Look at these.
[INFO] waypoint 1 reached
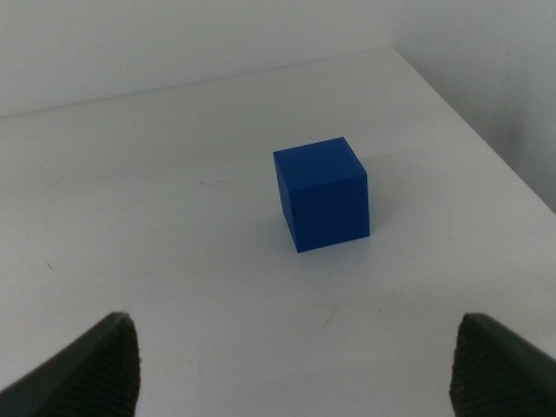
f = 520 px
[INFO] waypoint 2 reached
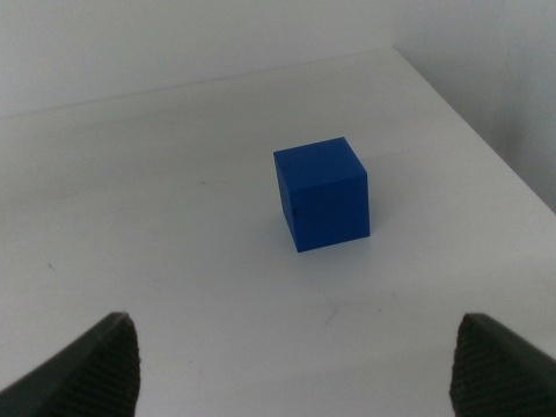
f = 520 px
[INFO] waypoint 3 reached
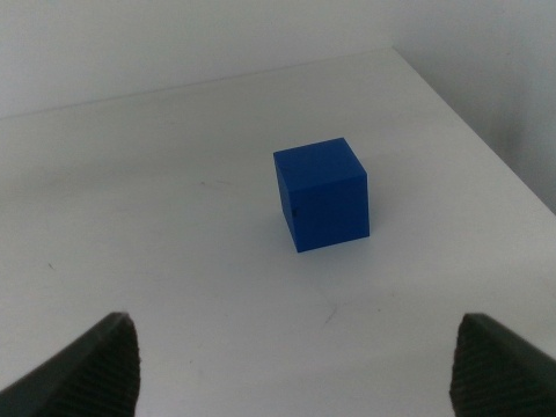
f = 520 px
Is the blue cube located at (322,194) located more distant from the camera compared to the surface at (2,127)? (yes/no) no
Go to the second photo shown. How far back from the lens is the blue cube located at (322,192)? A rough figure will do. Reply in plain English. Seen from the camera, the blue cube located at (322,192) lies at a depth of 32 centimetres.
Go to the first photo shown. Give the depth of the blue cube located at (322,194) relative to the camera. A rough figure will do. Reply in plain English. The camera is separated from the blue cube located at (322,194) by 32 centimetres.
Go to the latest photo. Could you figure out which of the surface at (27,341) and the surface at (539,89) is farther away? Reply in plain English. In terms of distance to the camera, between the surface at (27,341) and the surface at (539,89) the larger belongs to the surface at (539,89).
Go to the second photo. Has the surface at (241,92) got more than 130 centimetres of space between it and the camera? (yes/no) no
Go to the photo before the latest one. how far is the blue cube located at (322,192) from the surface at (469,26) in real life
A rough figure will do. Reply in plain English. In the real scene, the surface at (469,26) and the blue cube located at (322,192) are separated by 41 centimetres, point to point.
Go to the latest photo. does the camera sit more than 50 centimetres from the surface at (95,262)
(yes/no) no
